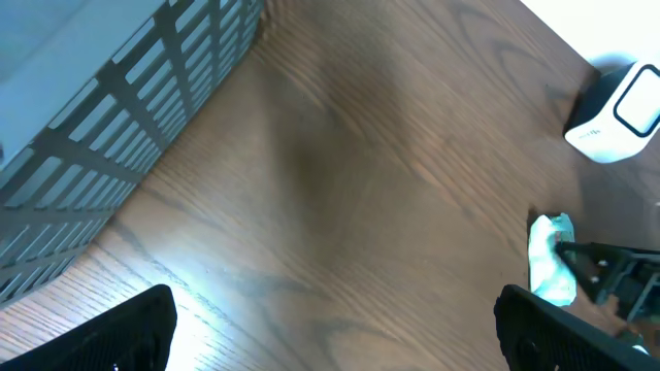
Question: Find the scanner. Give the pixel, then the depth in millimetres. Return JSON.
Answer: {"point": [619, 113], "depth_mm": 446}

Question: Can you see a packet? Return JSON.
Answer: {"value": true}

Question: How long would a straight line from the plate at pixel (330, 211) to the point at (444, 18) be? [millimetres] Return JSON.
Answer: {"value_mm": null}

